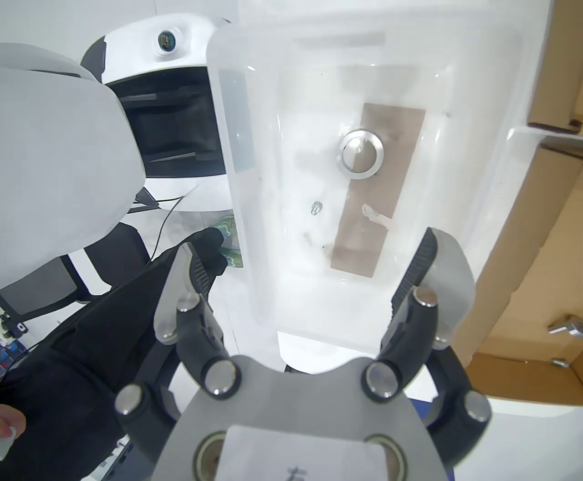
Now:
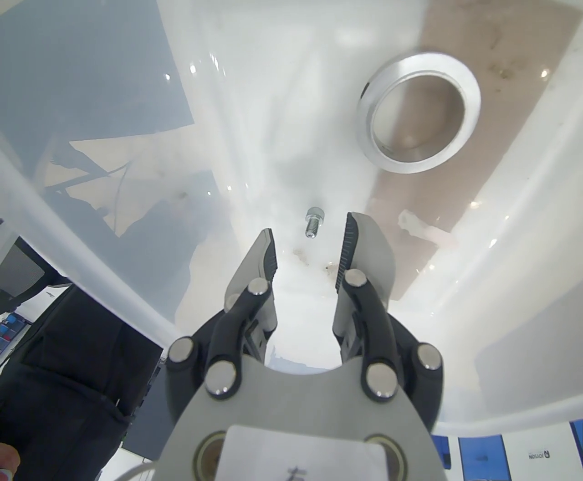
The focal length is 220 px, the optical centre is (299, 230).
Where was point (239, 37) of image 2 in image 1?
[290, 122]
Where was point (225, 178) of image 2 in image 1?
[272, 183]
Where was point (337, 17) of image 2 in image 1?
[327, 118]
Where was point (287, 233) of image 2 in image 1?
[301, 219]
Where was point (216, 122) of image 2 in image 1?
[273, 155]
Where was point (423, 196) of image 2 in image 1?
[372, 195]
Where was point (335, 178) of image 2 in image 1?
[328, 184]
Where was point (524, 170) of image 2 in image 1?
[418, 180]
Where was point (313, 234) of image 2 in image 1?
[315, 215]
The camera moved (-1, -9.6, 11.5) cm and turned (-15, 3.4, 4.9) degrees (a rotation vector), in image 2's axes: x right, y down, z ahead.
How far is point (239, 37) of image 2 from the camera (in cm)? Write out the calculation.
In image 1: (290, 122)
Lens distortion: too large to triangulate
Depth by eye ≈ 9.3 cm
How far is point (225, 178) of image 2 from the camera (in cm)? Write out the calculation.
In image 1: (272, 183)
Lens distortion: small
Without the rotation = (272, 183) rotated by (15, -3.4, -4.9) degrees = (248, 120)
Disparity in y = 120 − 178 = -58 px
Pixels from centre = 120 − 230 = -110 px
Depth = (focal length × move down − pixels from centre × move ahead) / disparity = (220 × (-9.6) − (-110) × 11.5) / (-58) = (-2112 − (-1265)) / (-58) = -847 / (-58) = 14.6 cm
